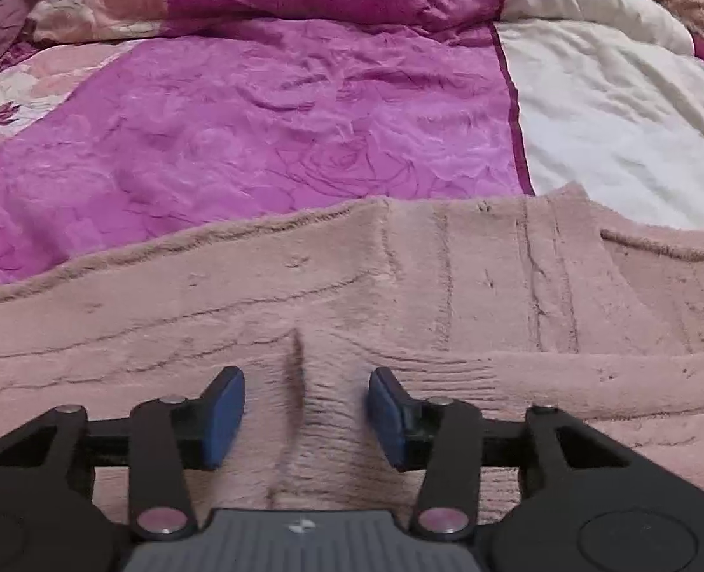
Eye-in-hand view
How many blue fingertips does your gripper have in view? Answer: Two blue fingertips.
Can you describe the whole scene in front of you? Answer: A dusty pink knitted garment is spread out in front of a two-fingered gripper, with a raised fold between the fingertips. Behind it is bedding with a bright magenta section, a cream section and some floral patterning.
From the camera, how far is the pink knitted sweater seen at x=463, y=301 in cm? No need to be exact. Say it as you would aloud. Answer: Twenty-two centimetres
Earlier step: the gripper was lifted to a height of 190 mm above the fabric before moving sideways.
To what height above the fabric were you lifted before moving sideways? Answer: I was lifted to a height of 190 mm above the fabric.
distance from the pink knitted sweater seen at x=463, y=301 to the point at x=187, y=333 in cm? No need to be exact. Say it as you would aloud. Answer: Twelve centimetres
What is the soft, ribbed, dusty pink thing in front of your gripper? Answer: It looks like a knitted garment, probably a sweater.
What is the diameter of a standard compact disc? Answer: A standard compact disc is 12 centimetres in diameter.
